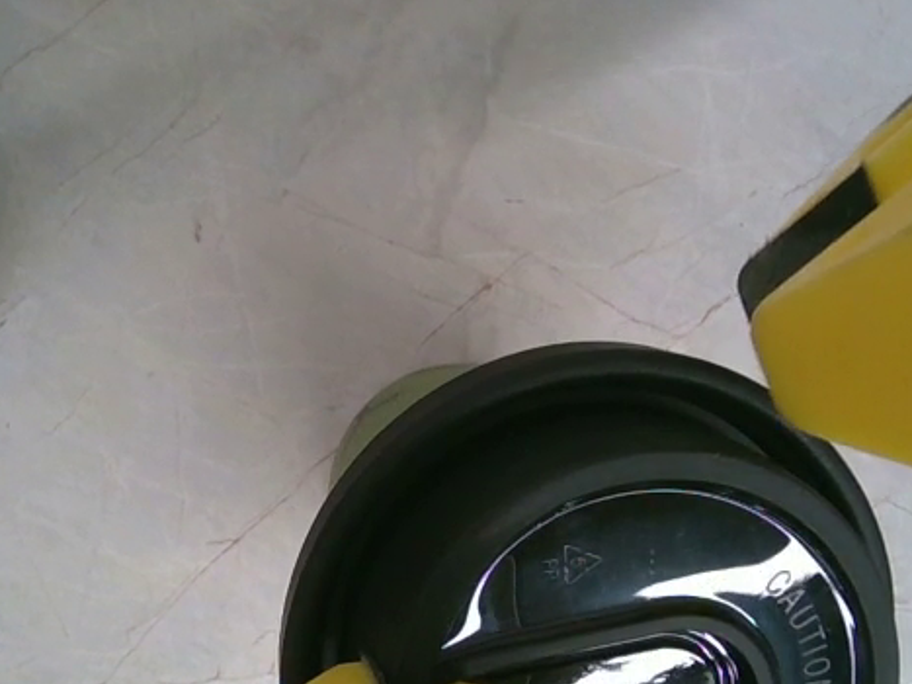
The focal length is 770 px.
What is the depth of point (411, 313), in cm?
20.4
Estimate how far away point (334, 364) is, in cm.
20.3
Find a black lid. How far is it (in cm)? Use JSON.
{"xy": [592, 532], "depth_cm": 9.0}
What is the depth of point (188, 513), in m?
0.203
